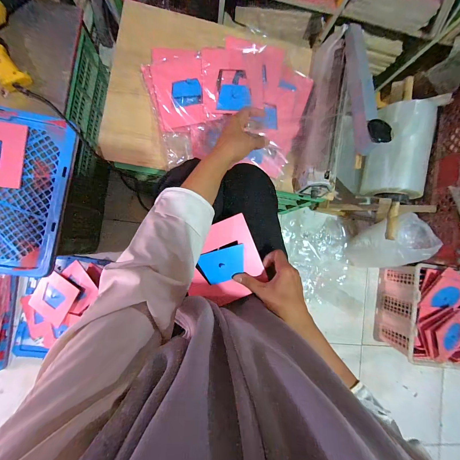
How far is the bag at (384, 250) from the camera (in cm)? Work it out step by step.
Endpoints: (347, 260), (433, 231)
Physical size ≈ 32.1 cm
Size in the image = √((433 - 347)² + (260 - 231)²) = 91 px
Focal length ≈ 220 px
Distance from the camera = focal length × physical size / size in the image = 220 × 32.1 / 91 = 77.6 cm
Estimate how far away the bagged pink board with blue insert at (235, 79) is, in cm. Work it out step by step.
Endpoints: (210, 48), (210, 119)
Physical size ≈ 16.5 cm
Size in the image = 119 - 48 = 71 px
Distance from the camera = focal length × physical size / size in the image = 220 × 16.5 / 71 = 51.1 cm
